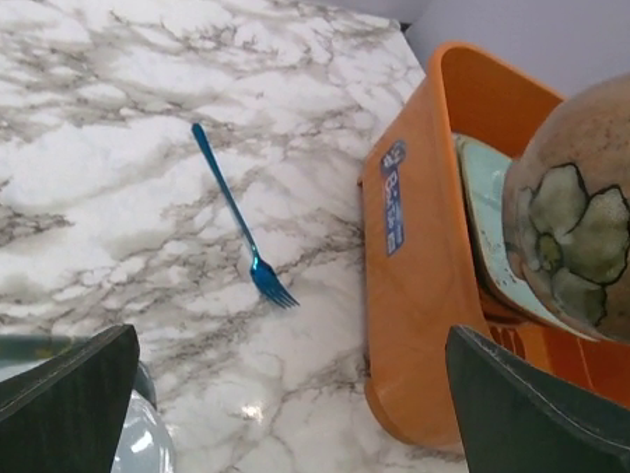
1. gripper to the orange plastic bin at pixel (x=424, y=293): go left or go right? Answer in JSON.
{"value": "right"}
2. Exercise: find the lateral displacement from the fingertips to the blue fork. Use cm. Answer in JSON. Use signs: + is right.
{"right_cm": -3.8}
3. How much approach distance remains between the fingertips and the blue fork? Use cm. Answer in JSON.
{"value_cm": 23.0}
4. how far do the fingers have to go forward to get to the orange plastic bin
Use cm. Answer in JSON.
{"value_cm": 17.8}
